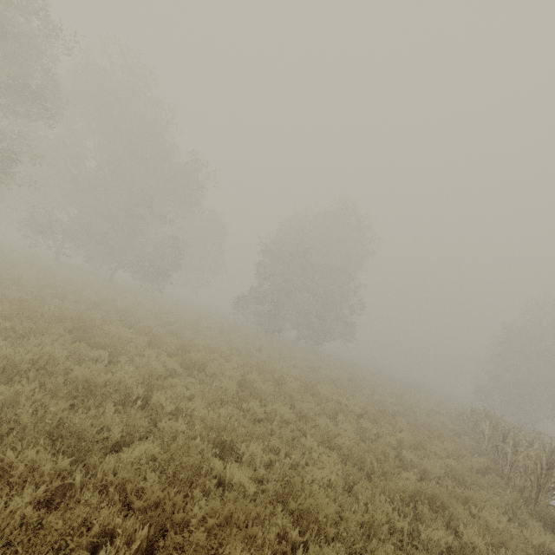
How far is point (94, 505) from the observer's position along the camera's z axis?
2859mm

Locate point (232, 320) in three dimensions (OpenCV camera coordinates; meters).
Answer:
(-5.47, 5.26, 34.00)

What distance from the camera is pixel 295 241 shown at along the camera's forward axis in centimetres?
3059

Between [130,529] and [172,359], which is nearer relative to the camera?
[130,529]

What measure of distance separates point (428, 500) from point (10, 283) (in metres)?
14.9

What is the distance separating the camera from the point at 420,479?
23.3ft

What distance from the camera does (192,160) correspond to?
25.7 m

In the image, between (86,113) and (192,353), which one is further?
(86,113)

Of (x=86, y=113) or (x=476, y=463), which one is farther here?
(x=86, y=113)

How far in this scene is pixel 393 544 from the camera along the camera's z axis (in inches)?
175

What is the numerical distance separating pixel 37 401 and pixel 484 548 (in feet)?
24.6

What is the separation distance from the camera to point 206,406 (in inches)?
256

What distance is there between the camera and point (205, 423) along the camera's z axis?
18.6 feet

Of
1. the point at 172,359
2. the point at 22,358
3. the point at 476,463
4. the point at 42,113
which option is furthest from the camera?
the point at 42,113

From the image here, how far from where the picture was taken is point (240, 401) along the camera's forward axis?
7352mm

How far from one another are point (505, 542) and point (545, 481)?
4.34 m

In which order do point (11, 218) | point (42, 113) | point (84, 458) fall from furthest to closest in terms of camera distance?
point (11, 218)
point (42, 113)
point (84, 458)

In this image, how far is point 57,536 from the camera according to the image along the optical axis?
242 centimetres

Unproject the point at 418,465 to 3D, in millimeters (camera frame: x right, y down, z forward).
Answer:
(3737, 4979, 7359)

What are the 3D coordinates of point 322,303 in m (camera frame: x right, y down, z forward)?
(4.54, 2.69, 28.20)

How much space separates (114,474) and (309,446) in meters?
4.03
